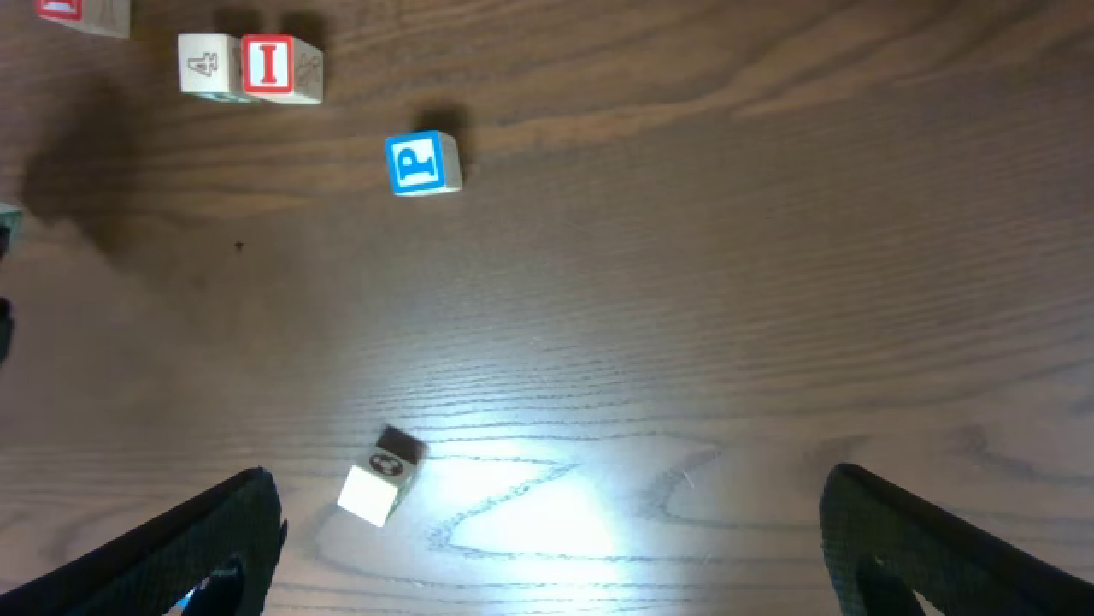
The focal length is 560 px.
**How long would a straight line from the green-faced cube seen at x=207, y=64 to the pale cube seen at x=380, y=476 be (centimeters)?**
The distance is about 24.8 centimeters.

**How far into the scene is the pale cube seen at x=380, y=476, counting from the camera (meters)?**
That's 0.326 meters.

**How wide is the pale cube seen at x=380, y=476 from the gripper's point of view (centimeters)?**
The pale cube seen at x=380, y=476: about 3.3 centimeters.

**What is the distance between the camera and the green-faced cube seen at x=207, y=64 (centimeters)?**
29.8 centimeters.

